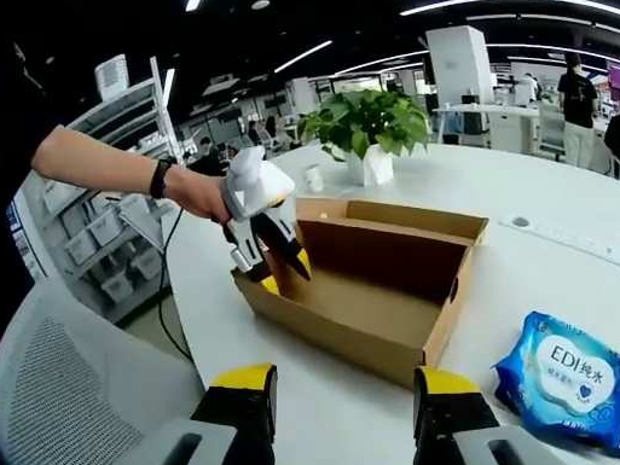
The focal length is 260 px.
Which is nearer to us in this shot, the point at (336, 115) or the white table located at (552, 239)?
the white table located at (552, 239)
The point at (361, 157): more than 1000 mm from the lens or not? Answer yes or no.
no
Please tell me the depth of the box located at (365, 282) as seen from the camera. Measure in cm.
about 38.6 cm
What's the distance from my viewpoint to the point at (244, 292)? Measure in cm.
about 37.5 cm
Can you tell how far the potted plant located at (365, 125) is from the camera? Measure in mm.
about 632 mm
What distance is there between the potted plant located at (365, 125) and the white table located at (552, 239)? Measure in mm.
about 529 mm
